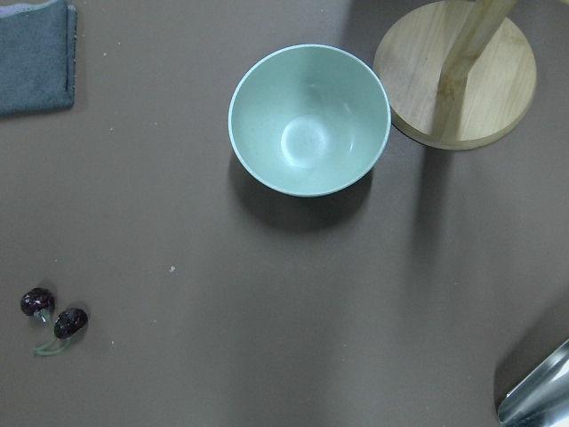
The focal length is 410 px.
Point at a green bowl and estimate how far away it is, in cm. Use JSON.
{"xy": [311, 116], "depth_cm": 38.7}
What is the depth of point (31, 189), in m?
0.408
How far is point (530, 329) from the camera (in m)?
0.344
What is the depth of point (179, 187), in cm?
39.5
